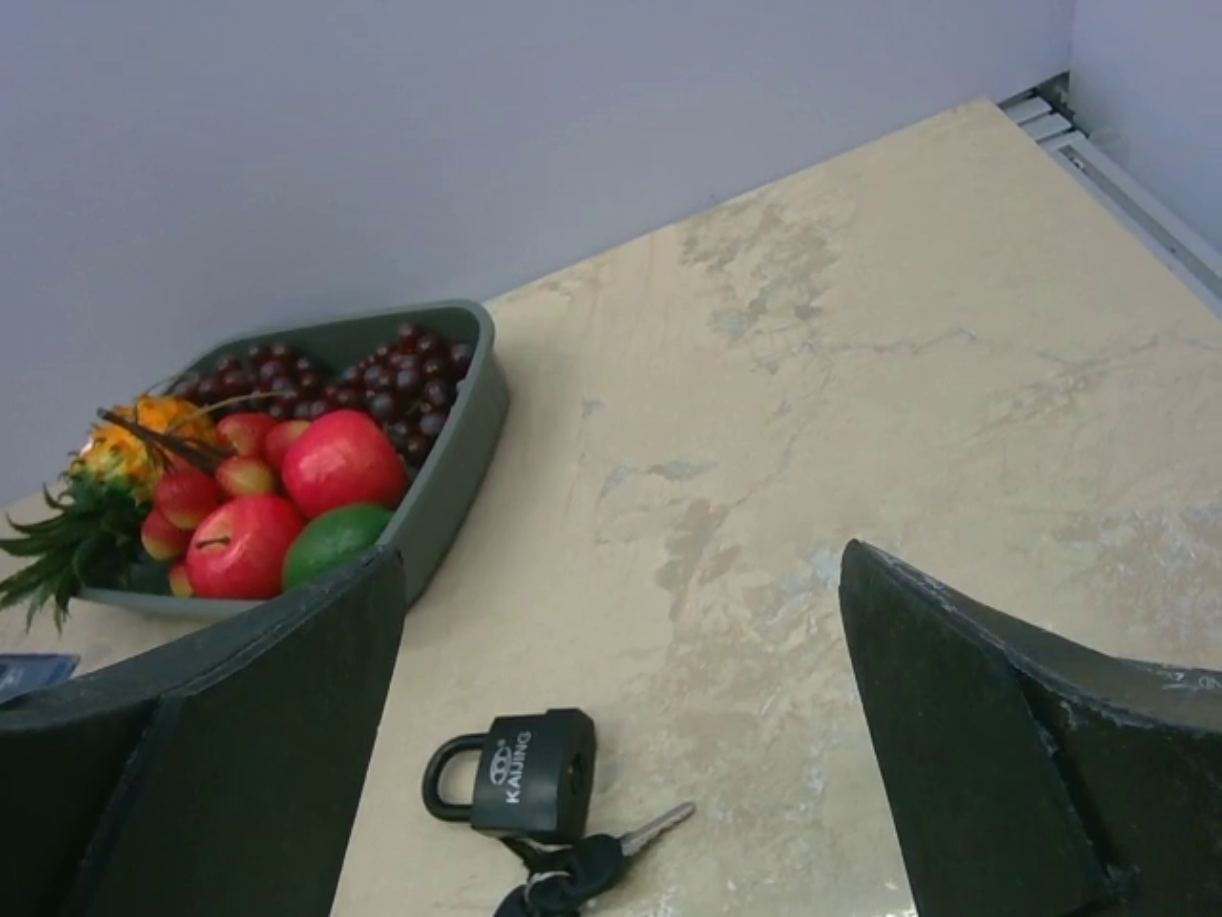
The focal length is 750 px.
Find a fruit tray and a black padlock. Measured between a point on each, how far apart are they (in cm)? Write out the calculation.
Fruit tray: pixel (426, 524), depth ≈ 44.0 cm
Black padlock: pixel (531, 791), depth ≈ 32.8 cm
Gap in the image plane ≈ 13.3 cm
Depth gap = 44.0 - 32.8 = 11.2 cm
Total distance = sqrt(gap in the image plane^2 + depth gap^2) = sqrt(13.3^2 + 11.2^2) = 17.4 cm
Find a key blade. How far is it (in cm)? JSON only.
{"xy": [684, 810], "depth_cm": 32.4}
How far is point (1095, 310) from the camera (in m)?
0.403
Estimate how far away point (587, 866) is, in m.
0.311
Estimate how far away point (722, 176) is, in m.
0.590
